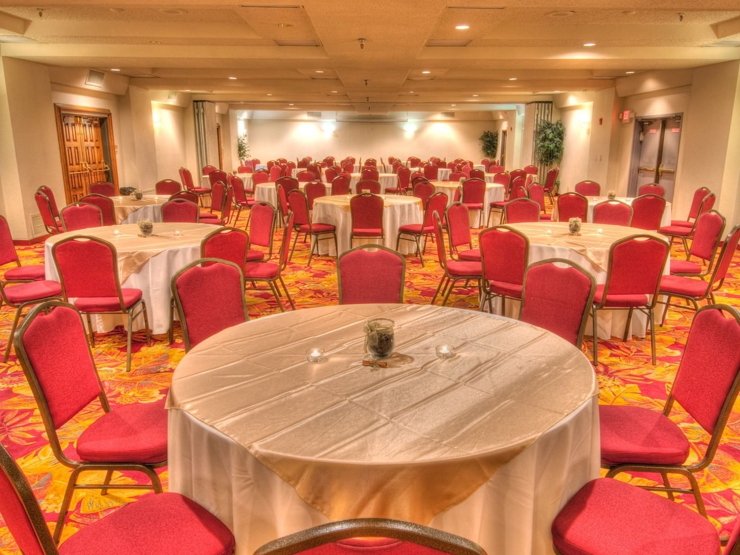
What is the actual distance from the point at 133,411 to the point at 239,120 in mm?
22115

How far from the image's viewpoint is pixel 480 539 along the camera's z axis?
168 cm

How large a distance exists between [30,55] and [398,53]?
5716 millimetres

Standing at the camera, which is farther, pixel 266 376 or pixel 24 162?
pixel 24 162

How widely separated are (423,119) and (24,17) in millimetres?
18156

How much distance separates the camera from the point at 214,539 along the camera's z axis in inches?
66.0

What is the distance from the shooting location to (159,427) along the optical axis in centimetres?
232

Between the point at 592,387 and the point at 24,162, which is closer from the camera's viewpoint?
the point at 592,387

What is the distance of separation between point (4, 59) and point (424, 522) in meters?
9.88

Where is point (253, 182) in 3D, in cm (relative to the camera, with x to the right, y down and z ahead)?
(-294, -239, 1399)

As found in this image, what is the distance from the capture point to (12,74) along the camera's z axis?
8723 millimetres

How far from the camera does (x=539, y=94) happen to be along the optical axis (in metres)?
15.9

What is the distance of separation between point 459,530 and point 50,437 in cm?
155

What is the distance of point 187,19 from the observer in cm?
760

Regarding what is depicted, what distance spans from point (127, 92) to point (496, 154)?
15531mm

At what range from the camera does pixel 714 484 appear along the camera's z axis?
9.15 feet

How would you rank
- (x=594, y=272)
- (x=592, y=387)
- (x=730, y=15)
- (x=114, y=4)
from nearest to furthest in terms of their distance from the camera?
(x=592, y=387), (x=594, y=272), (x=114, y=4), (x=730, y=15)

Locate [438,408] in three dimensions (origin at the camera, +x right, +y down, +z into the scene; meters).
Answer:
(0.23, 0.43, 1.82)

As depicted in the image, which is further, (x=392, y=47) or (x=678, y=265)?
(x=392, y=47)

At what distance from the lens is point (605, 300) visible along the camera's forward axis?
13.5ft

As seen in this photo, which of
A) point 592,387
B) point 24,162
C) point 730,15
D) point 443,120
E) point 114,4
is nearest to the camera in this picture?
point 592,387

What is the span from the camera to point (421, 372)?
83.3 inches

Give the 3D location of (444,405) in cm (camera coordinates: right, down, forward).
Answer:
(25, 43, 184)
